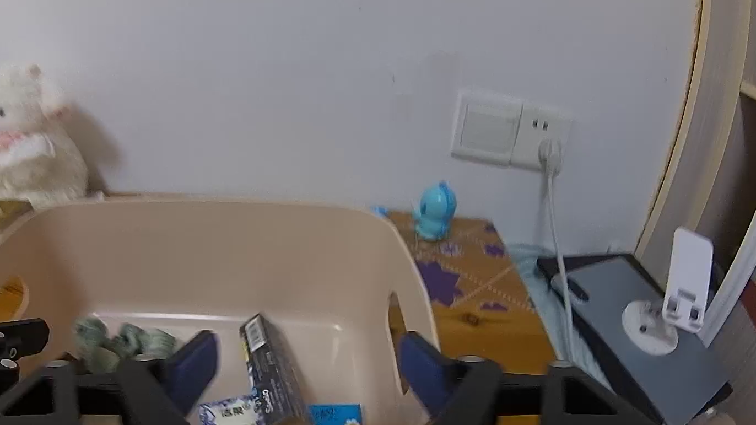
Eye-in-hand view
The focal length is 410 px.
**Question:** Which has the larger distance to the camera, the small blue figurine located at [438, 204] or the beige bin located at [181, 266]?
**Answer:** small blue figurine

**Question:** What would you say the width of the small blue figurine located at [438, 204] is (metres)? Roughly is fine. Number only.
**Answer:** 0.04

